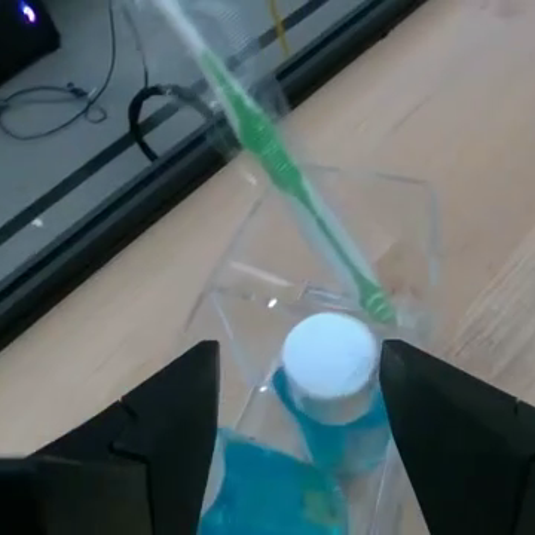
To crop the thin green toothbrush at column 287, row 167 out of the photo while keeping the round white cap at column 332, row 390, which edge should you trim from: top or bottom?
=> Top.
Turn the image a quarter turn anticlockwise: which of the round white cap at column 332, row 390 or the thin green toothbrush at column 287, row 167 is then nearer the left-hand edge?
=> The thin green toothbrush.
